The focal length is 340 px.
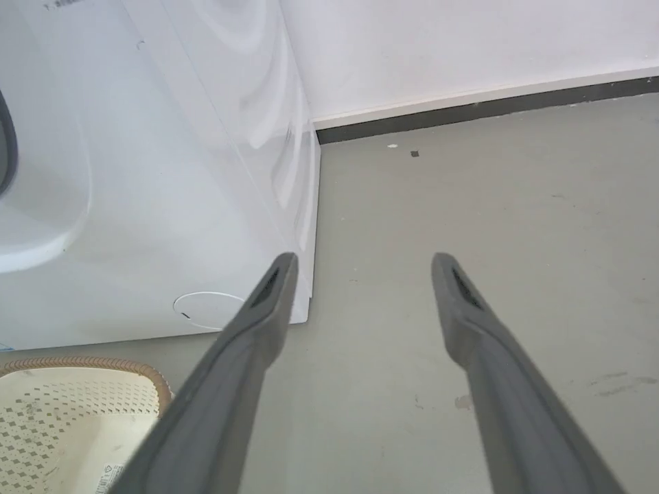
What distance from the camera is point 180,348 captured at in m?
0.561

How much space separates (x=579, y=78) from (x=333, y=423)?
0.853m

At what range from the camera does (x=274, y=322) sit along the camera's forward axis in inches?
3.42

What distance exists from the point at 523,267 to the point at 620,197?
0.242m

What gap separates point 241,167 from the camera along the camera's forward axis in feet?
1.134

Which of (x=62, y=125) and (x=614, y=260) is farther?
(x=614, y=260)

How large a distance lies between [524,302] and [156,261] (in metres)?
0.498

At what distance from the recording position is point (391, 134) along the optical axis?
2.689 feet

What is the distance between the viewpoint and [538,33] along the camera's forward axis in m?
0.634

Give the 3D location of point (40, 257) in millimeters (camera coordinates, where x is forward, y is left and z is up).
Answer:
(402, 330, -12)

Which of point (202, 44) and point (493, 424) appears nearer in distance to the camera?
point (493, 424)

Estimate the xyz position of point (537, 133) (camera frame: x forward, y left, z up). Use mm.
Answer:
(702, -456, 251)

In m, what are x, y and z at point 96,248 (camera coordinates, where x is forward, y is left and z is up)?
(0.376, 0.249, -0.001)

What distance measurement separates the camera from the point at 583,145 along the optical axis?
64.9 cm

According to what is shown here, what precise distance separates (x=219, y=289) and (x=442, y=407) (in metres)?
0.323

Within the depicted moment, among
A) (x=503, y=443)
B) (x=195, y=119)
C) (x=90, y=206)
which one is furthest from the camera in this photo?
(x=90, y=206)

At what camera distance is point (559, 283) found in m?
0.486

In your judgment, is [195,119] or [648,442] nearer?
[195,119]

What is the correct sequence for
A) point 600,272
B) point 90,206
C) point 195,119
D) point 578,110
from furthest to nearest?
point 578,110 > point 600,272 > point 90,206 > point 195,119

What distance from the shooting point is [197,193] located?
31.6 cm

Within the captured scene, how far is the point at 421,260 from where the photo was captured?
0.571 meters

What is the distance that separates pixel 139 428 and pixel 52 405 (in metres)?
0.120

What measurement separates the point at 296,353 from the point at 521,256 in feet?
1.291
